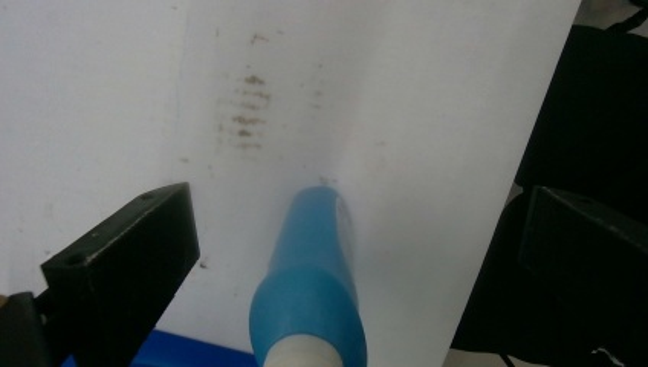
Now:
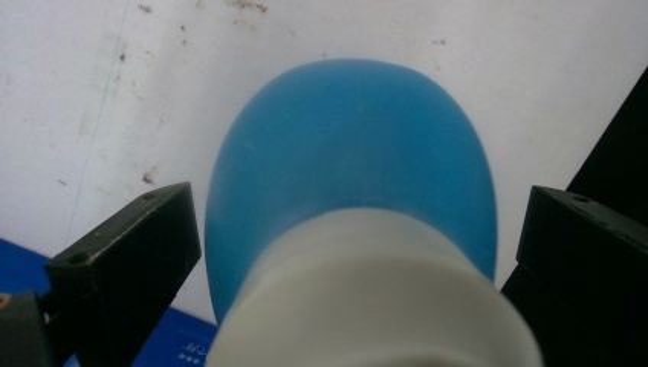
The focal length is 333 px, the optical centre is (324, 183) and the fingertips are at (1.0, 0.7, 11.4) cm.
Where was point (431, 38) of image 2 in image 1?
[374, 141]
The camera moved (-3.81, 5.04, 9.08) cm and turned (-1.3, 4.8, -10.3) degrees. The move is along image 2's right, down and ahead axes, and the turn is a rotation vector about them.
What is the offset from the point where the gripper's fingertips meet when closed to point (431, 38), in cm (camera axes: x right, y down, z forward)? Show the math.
In image 1: (374, 141)
Lens distortion: small
With the camera's turn undone = (374, 141) rotated by (1.3, -4.8, 10.3) degrees = (353, 141)
Shift in y = 141 - 38 = 103 px
Pixels from centre = 141 - 183 = -42 px
Depth = (focal length * move down - pixels from centre * move ahead) / shift = (333 * 5.04 - (-42) * 9.08) / 103 = (1678.32 - (-381.36)) / 103 = 2059.68 / 103 = 20.0 cm
Right of the camera = (x - centre x) * depth / focal length = (431 - 324) * 20.0 / 333 = 6.4 cm
Down from the camera = (y - centre y) * depth / focal length = (38 - 183) * 20.0 / 333 = -8.7 cm
Offset = (right, down, depth) - fingertips = (6.4, -8.7, 20.0) - (1.0, 0.7, 11.4) = (5.4, -9.4, 8.6) cm
Between the fingers? no
